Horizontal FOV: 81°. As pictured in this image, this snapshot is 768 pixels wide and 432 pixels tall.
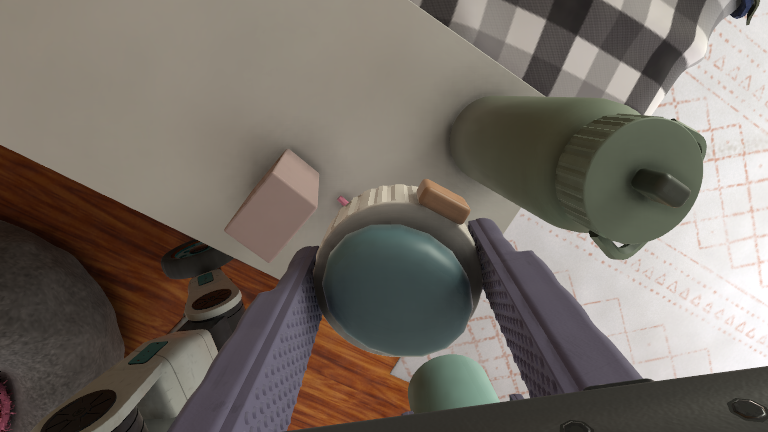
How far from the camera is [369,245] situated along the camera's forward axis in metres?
0.159

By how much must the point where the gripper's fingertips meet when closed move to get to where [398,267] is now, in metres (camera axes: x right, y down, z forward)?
(-0.001, -0.001, -0.049)

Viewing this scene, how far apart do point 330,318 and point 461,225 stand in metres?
0.066

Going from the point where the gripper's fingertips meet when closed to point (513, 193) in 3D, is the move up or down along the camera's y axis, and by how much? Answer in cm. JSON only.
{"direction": "up", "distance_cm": 3.5}

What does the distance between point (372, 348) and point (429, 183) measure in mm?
67

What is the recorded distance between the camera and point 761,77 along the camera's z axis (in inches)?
57.29

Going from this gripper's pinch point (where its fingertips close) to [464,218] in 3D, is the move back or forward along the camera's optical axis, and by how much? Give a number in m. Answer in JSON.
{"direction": "back", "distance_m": 0.038}

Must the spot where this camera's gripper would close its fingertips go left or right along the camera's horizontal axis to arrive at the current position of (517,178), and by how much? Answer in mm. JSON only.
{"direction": "right", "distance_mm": 81}

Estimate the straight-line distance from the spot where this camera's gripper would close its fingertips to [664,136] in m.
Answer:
0.152

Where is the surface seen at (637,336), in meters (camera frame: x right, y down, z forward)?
(0.943, 0.448, 1.665)

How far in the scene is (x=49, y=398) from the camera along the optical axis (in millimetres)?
1079

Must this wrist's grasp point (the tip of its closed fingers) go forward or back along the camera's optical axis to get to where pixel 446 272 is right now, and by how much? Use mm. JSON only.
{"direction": "back", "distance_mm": 47}

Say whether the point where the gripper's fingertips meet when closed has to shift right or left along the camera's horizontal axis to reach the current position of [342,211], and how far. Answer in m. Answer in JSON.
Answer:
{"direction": "left", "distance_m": 0.024}

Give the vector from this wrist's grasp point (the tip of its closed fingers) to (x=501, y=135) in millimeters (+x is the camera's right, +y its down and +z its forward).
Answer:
(79, -77, 115)

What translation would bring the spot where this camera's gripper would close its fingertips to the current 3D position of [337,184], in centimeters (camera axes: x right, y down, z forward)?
(-5.2, -5.0, 24.0)

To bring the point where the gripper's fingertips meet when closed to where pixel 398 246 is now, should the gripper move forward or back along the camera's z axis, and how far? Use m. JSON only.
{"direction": "back", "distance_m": 0.049}

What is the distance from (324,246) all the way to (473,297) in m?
0.063

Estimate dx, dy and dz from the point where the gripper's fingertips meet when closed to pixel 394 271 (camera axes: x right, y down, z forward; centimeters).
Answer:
(-0.2, 0.1, -4.9)

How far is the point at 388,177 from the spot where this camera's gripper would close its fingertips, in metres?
0.252

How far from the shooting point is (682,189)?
0.215 metres
